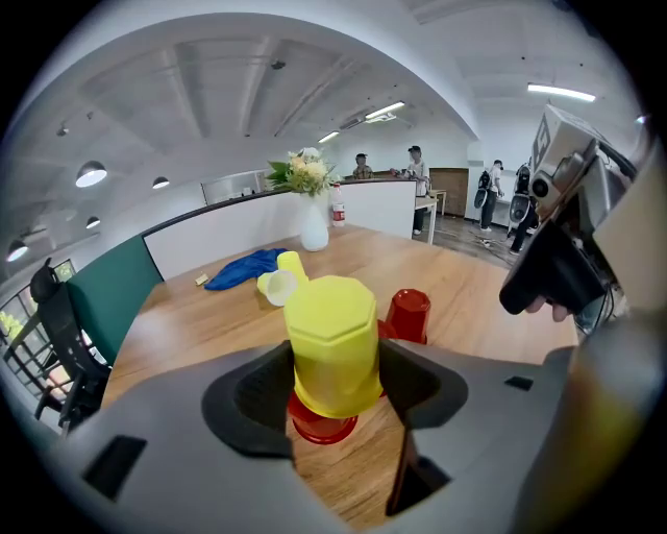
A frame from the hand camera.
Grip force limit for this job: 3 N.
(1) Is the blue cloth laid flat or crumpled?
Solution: The blue cloth is crumpled on the table.
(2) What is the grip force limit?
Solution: The grip force limit is 3 N.
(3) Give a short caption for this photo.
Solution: Gripper holding a yellow cup over a table
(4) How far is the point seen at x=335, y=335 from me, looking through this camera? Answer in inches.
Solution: 2.5 inches
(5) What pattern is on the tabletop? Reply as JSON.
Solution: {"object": "tabletop", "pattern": "wood grain"}
